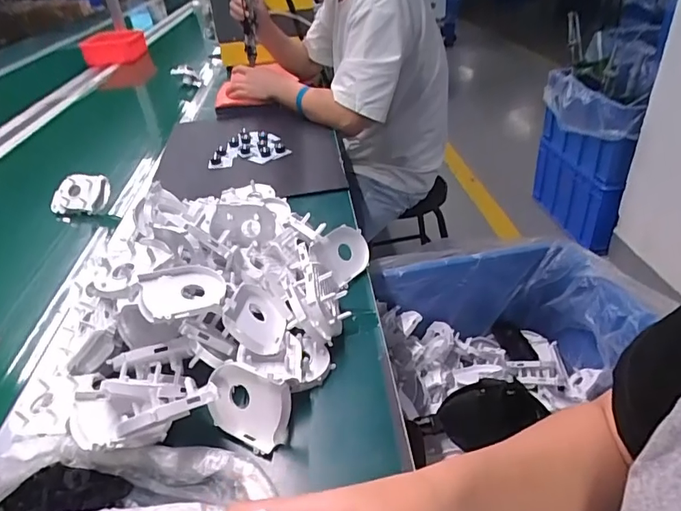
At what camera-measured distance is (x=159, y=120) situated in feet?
7.169

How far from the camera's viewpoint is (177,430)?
433 mm

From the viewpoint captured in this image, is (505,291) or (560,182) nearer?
(505,291)

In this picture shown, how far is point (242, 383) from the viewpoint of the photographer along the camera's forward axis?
44.0cm

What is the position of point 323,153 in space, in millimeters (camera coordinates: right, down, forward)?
(-35, -216, 1014)

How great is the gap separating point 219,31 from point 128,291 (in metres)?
1.251

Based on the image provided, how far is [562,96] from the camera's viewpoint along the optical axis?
4.896 ft

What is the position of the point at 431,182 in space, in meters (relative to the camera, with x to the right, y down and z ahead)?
(0.241, -0.192, 1.266)

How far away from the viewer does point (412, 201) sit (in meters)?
1.270

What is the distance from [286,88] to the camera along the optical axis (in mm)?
1128

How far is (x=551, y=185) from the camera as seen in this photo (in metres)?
1.664

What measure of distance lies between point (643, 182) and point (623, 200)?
77 millimetres

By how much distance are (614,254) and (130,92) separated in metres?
1.860

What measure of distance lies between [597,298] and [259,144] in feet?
2.240

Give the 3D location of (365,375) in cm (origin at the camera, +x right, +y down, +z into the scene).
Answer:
(2.6, 12.7, 50.8)

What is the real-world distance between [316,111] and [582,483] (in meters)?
0.922

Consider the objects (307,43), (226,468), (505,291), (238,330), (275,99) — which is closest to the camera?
(226,468)

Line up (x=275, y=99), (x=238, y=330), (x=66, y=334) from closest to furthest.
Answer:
(x=238, y=330) → (x=66, y=334) → (x=275, y=99)

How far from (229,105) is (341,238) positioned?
70.1 centimetres

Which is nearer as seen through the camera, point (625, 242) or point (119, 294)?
point (119, 294)

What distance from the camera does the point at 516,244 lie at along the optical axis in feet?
2.954

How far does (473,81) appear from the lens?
93.07 inches
